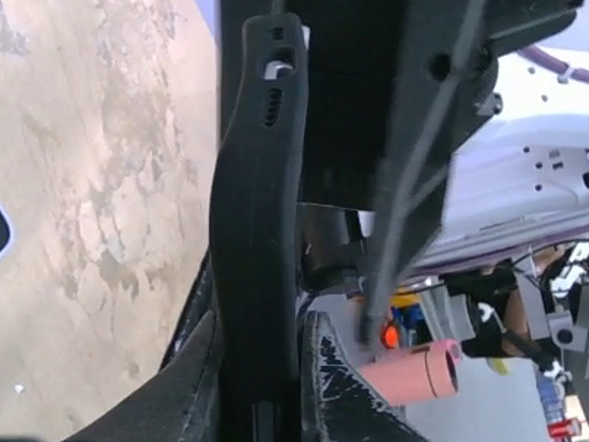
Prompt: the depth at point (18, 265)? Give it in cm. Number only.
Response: 37.7

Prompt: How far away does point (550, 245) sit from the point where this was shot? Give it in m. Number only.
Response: 0.824

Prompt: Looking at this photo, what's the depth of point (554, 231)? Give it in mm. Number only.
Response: 783

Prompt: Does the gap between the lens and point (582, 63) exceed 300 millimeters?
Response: yep

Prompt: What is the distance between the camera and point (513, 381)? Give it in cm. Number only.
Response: 266.9

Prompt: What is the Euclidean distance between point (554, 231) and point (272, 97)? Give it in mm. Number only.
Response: 758

